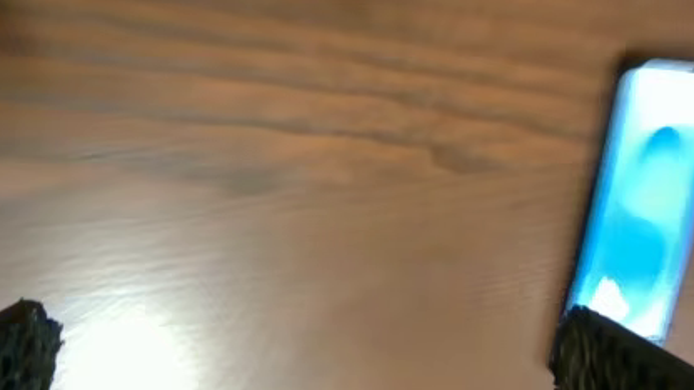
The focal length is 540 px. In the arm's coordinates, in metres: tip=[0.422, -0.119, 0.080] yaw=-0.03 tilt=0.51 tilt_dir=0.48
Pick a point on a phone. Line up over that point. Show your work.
Phone: pixel (674, 95)
Going straight down, the gripper lands at: (186, 196)
Offset right in the image: about 0.223 m
Offset up in the image: about 0.024 m
Image right, in the arm's axes = (cos(yaw), sin(yaw)) = (cos(-0.03), sin(-0.03)) = (1.000, -0.030)
Image up, in the arm's axes = (-sin(yaw), cos(yaw)) = (0.030, 1.000)
Move = offset right * image right + offset up * image up = 0.223 * (1.000, -0.030) + 0.024 * (0.030, 1.000) = (0.224, 0.017) m
Goal = tip + move = (0.422, -0.119) + (0.224, 0.017) = (0.646, -0.102) m
Distance to move = sqrt(0.224^2 + 0.017^2) = 0.225 m
Lined up before moving (within 0.02 m)? 0.225 >= 0.02, so no
